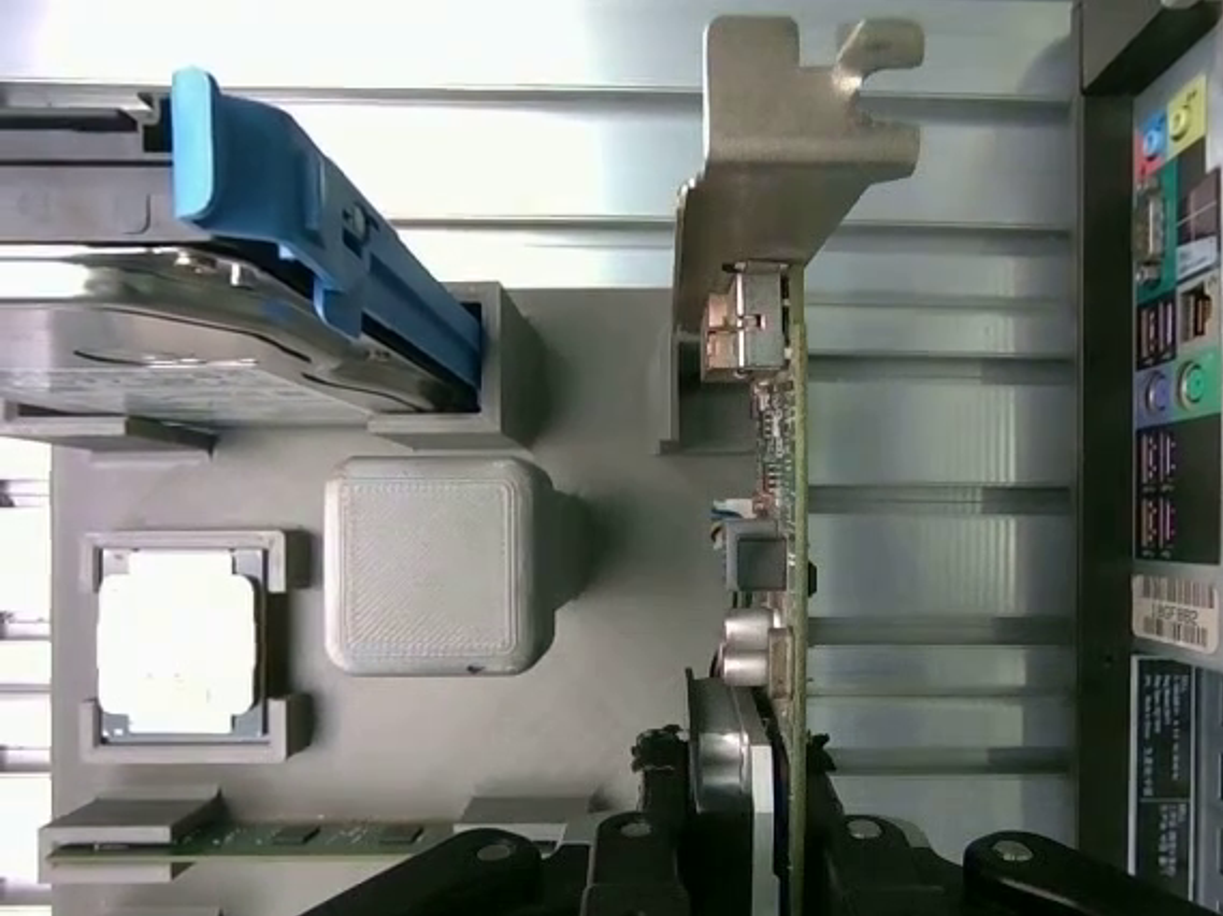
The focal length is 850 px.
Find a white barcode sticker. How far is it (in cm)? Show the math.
Location: (1172, 607)
Opposite edges: (1175, 577), (1175, 643)
Size in pixels = 643 − 577 = 66 px
Real size ≈ 1.7 cm
Depth = focal length × real size ÷ size in pixels = 850 × 1.7 ÷ 66 = 21.9 cm
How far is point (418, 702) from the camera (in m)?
0.248
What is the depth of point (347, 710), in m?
0.248
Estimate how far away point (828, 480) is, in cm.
25.6
